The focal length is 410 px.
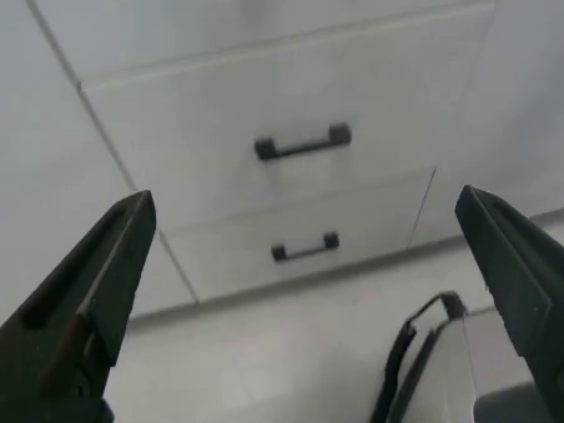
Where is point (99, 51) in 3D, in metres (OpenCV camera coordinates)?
(-0.138, -0.120, 0.307)

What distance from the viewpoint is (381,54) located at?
14.80 inches

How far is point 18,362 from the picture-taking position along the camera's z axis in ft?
0.228

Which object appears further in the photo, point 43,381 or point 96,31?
point 96,31

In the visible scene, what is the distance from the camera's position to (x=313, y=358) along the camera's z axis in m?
0.707

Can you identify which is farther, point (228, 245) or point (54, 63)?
point (228, 245)

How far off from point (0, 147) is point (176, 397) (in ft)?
1.633

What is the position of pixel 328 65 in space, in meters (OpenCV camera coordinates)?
(0.042, -0.132, 0.370)

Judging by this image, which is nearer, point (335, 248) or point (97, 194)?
point (97, 194)

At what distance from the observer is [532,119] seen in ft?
1.681

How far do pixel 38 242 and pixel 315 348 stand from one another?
0.475m

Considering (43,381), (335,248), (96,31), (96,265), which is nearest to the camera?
(43,381)

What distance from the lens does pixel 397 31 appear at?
36.2cm

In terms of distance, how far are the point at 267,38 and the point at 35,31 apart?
0.169 m

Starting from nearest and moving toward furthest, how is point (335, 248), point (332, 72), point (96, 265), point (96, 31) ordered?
point (96, 265)
point (96, 31)
point (332, 72)
point (335, 248)

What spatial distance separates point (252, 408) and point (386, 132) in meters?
0.489

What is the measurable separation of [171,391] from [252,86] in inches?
21.53

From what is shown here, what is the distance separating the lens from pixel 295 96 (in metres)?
0.387

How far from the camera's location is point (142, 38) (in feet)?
1.008

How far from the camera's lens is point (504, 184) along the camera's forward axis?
61.8 cm

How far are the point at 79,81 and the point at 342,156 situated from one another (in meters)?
0.277

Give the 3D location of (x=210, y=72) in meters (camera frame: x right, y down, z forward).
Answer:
(-0.060, -0.116, 0.344)

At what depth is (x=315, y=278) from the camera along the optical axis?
78.7 cm
